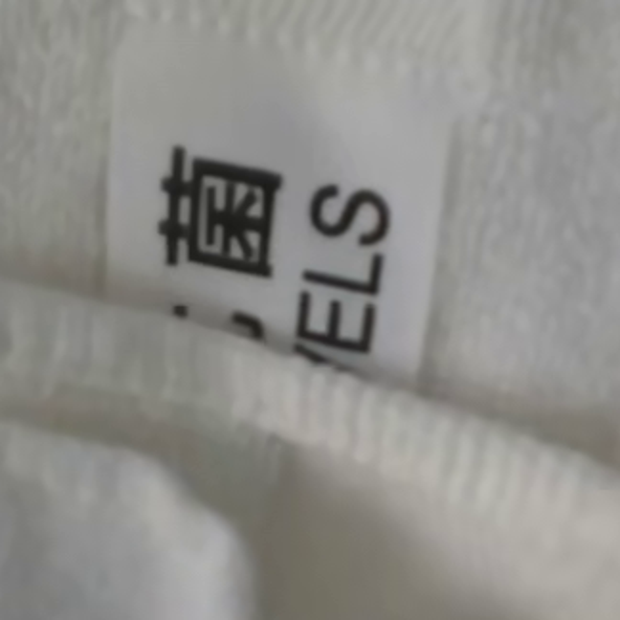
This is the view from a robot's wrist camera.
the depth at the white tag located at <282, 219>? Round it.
11cm
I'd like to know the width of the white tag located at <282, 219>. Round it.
3cm
